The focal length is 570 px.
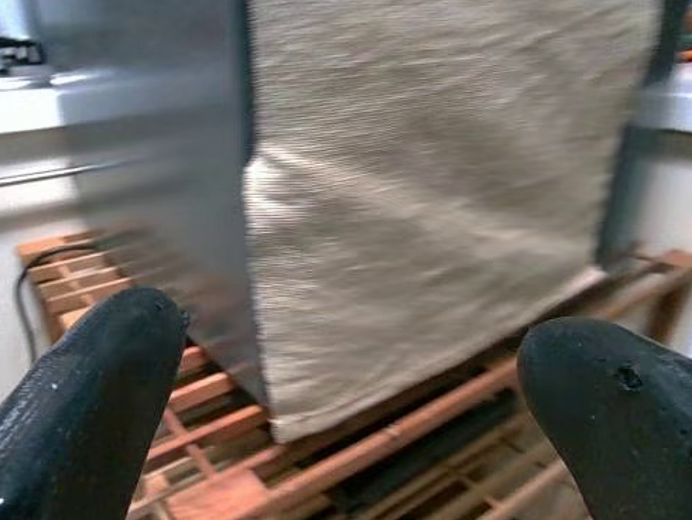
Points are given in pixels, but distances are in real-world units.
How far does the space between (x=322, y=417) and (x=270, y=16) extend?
21.9 cm

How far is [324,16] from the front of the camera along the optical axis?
10.11 inches

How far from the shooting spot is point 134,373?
0.259ft

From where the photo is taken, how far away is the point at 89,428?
0.210 feet

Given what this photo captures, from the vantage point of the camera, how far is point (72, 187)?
2.132 ft

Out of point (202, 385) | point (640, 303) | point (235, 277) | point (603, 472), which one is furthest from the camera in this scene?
point (640, 303)

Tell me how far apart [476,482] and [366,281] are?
0.373 meters

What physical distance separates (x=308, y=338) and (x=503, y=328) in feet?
0.529

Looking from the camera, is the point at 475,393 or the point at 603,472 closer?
the point at 603,472

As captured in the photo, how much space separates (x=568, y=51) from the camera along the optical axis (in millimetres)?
346

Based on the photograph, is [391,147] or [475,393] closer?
[391,147]

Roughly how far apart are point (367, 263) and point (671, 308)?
0.458 meters

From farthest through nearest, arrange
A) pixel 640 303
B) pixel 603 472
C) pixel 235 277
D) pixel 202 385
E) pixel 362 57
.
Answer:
pixel 640 303 > pixel 202 385 > pixel 235 277 > pixel 362 57 > pixel 603 472

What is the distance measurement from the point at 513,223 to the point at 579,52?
0.352ft

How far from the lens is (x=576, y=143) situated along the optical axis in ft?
1.269

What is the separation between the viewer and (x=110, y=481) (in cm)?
7.0

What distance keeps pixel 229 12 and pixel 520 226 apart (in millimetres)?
224

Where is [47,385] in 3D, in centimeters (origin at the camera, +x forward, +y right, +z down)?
(6.3, -3.4, 1.4)

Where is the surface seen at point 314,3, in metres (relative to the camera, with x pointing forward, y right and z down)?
(0.254, -0.014, -0.112)

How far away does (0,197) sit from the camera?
608 millimetres

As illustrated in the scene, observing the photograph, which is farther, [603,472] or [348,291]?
[348,291]

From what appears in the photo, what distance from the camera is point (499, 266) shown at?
383 mm

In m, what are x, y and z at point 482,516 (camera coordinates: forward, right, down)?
(0.563, 0.135, 0.254)
